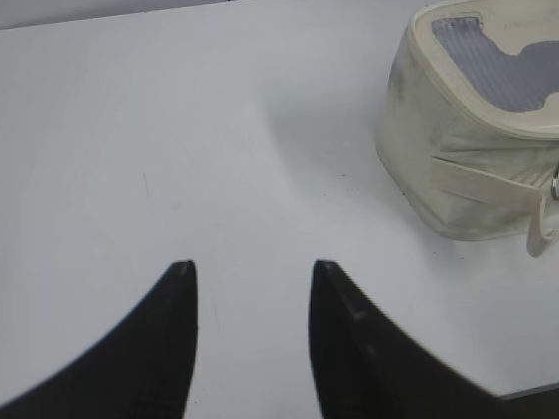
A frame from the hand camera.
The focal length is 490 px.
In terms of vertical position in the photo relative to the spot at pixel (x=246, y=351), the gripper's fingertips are further up.
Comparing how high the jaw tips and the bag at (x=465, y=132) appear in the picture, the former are lower.
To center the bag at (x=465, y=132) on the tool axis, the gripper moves 15 cm right and 3 cm down.
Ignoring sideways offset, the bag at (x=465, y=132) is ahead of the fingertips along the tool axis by 23 cm.
